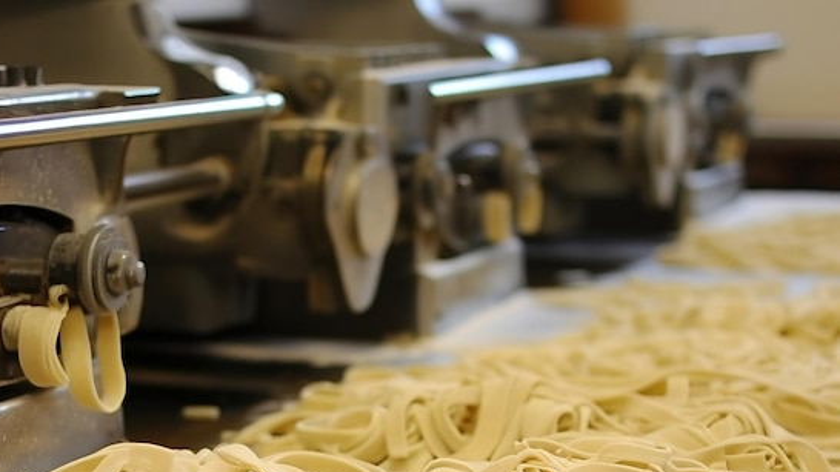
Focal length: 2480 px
How far away does the pasta dough ribbon at 73,351 sit from the point where this was shot?
1: 8.1 feet 2: 4.7 feet
2
Distance from camera: which is greater, the spot at 91,302 or the spot at 154,329?
1: the spot at 154,329 2: the spot at 91,302
1
Is the spot at 123,46 nearer than 7 feet to the camera or not?
1: No 2: Yes
2
how far away is the spot at 496,420 from the camera in this shot
1: 4.9 feet 2: 22.9 feet 3: 49.6 feet 4: 10.6 feet
1
Could you work out the distance between the pasta dough ribbon at 73,351 and the spot at 496,420?
1: 1.8 feet 2: 0.8 feet 3: 0.4 feet
2
